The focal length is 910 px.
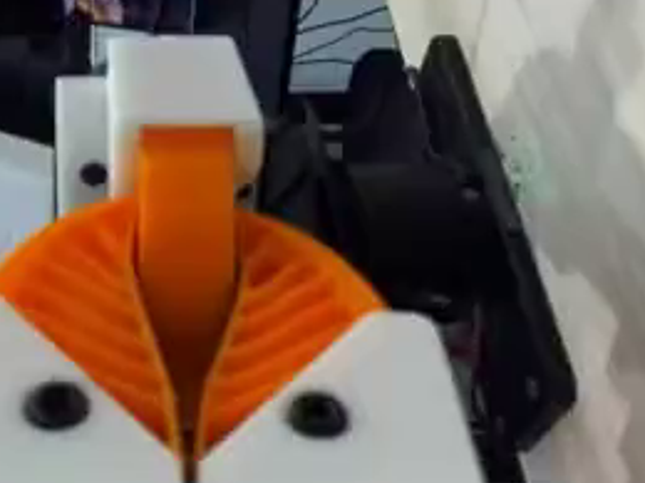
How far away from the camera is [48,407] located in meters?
0.12

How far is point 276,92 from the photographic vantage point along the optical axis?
3.471ft

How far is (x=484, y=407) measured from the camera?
44.6cm

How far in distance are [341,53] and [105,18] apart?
1602 millimetres

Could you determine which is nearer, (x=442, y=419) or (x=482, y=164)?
(x=442, y=419)

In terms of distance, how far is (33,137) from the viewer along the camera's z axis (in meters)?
0.33

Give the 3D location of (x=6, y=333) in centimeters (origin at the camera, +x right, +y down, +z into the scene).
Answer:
(-4.7, 1.4, 13.1)

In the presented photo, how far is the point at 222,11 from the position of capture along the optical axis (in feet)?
3.70

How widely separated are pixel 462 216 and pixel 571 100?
0.07 metres

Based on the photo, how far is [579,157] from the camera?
14.45 inches

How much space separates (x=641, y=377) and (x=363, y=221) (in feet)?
0.41

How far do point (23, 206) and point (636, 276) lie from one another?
21.0 cm

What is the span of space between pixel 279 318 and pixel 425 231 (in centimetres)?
27.4

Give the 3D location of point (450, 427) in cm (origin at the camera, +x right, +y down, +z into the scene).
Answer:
(1.6, 2.4, 12.6)

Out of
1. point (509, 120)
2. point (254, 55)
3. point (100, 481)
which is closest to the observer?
point (100, 481)

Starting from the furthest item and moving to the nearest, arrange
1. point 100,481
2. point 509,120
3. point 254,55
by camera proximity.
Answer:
point 254,55
point 509,120
point 100,481

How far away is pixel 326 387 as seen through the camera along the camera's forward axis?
13.0 centimetres

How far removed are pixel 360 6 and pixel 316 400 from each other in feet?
9.29

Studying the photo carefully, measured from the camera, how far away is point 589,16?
1.158 feet

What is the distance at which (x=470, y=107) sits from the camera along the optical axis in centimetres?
45.2

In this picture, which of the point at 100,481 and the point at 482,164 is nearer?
the point at 100,481

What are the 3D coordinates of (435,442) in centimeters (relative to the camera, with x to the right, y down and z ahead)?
(1.4, 2.5, 12.3)
